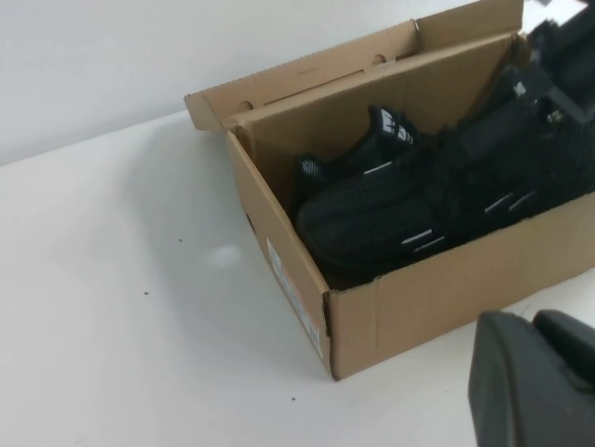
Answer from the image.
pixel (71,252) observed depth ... 62.6 centimeters.
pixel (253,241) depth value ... 61.6 centimeters.
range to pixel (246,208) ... 58.7 centimeters.
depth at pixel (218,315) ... 55.6 centimeters.
